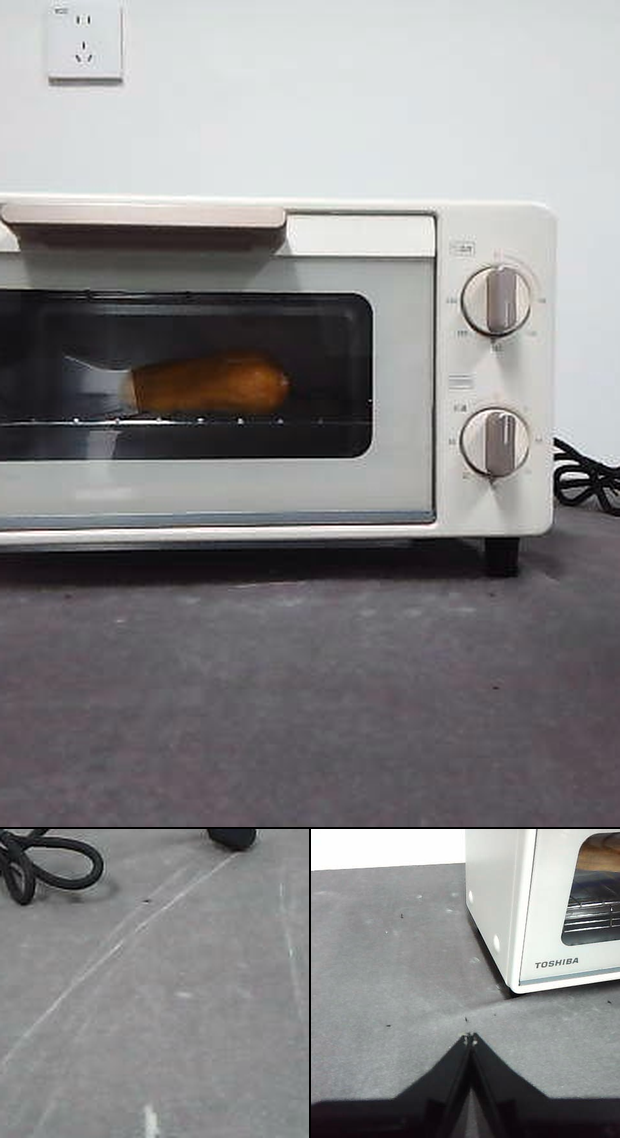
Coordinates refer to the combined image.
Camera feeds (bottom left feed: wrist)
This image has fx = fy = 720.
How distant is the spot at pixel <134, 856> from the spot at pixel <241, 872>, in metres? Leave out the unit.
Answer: 0.086
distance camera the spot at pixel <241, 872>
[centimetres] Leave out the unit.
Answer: 51.2
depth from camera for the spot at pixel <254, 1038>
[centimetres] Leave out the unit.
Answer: 34.5
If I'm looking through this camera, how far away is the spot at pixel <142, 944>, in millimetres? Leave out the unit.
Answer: 432
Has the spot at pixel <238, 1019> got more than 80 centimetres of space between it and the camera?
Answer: no
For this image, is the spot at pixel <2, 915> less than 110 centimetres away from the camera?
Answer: yes
